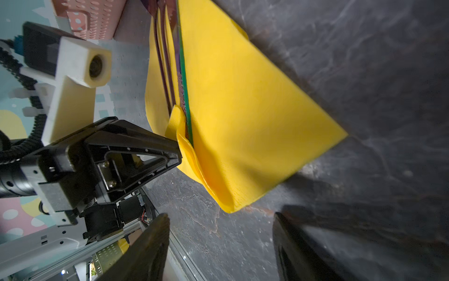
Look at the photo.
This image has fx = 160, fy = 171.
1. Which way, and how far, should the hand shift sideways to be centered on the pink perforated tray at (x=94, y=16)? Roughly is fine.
Left 197 mm.
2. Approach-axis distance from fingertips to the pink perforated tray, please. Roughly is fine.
240 mm.
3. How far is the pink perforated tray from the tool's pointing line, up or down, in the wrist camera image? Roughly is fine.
Up 131 mm.
